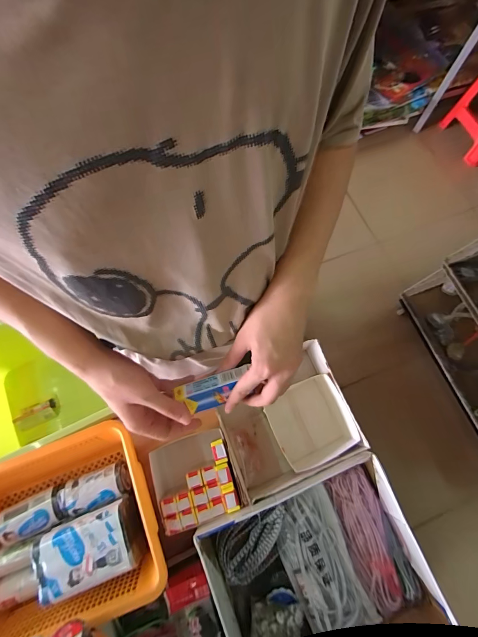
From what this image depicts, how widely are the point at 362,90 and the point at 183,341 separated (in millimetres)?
356

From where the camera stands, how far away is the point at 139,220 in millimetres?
237

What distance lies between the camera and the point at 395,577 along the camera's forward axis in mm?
586

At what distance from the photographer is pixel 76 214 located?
0.695 ft

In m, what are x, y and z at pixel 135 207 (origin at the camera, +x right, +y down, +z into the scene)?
(-0.074, -0.079, 0.227)

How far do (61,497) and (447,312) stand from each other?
1638mm

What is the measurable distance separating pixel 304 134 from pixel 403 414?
5.778ft

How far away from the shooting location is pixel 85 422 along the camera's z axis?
2.580 feet

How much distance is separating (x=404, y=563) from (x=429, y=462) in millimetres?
1129

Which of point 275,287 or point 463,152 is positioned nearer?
point 275,287

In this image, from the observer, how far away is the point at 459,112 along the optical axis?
191.3 cm

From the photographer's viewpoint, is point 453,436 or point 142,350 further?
point 453,436

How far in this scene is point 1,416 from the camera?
1034mm

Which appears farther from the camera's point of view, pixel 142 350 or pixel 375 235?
pixel 375 235

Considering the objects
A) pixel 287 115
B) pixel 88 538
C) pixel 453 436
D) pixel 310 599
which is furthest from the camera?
pixel 453 436

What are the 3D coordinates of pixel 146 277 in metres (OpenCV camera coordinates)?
(-0.086, -0.038, 0.296)

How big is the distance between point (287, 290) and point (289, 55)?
0.222 metres

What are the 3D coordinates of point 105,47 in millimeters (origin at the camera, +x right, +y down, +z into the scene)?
(-64, -130, 152)

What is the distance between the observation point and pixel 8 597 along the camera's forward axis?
1.860 feet

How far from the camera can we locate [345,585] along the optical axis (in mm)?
589

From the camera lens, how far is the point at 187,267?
0.299 metres

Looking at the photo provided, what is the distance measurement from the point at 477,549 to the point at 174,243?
187.1 cm

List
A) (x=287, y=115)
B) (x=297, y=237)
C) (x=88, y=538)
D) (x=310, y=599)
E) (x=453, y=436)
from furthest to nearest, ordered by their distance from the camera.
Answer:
(x=453, y=436) > (x=310, y=599) > (x=88, y=538) > (x=297, y=237) > (x=287, y=115)
